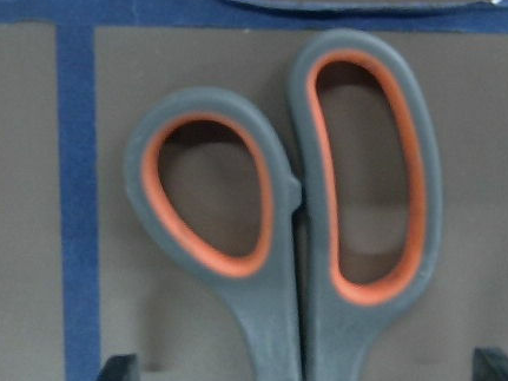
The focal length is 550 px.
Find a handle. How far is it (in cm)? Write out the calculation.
Pixel: (349, 313)
Edge pixels: (308, 235), (440, 228)
Size in the image = √((440 - 308)² + (235 - 228)²) = 132 px
Physical size ≈ 3.6 cm
Distance from the camera = focal length · physical size / size in the image = 550 · 3.6 / 132 = 15.0 cm
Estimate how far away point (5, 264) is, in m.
0.149
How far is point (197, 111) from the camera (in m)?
0.140
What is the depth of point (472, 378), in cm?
15.4
